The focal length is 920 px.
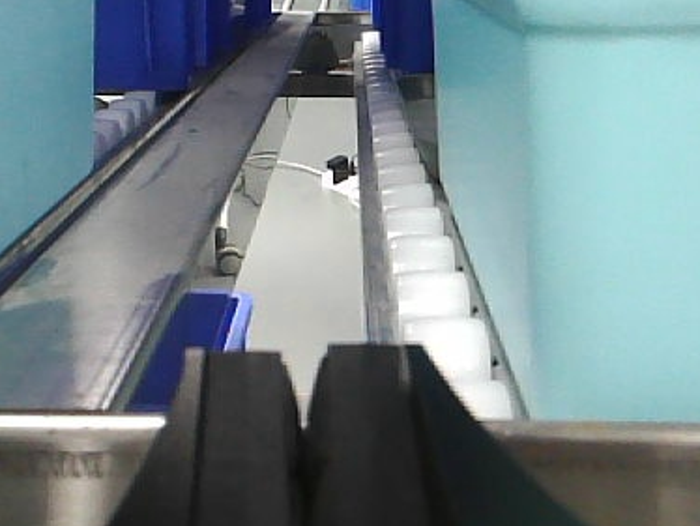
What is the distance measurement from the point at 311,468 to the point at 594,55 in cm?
12.5

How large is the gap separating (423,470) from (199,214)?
315mm

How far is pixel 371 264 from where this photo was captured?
1.326ft

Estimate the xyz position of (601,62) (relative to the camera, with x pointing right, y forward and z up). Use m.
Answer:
(0.051, 0.190, 0.041)

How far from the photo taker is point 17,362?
26.0 cm

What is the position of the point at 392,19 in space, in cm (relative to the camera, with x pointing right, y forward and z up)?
(3.0, 63.6, 17.0)

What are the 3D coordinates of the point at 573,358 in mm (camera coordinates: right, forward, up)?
(49, 209, -20)

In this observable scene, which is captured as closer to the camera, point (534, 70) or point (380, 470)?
point (380, 470)

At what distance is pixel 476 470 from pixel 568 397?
0.127 metres

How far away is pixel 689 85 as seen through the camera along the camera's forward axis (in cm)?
18.9

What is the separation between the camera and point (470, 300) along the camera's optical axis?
322 millimetres

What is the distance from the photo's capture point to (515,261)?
0.229m

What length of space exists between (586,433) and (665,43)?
8.5 cm

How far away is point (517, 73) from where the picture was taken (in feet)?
0.692

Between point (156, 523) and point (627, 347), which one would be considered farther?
point (627, 347)

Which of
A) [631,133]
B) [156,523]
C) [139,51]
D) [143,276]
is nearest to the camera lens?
[156,523]

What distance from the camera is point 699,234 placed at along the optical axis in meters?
0.201

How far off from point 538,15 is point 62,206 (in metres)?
0.263

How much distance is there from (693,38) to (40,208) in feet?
0.859

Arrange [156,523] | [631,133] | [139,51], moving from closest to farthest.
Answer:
[156,523]
[631,133]
[139,51]

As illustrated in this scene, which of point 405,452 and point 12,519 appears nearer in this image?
point 405,452

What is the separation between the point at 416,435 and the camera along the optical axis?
0.098m

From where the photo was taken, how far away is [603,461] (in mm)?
210
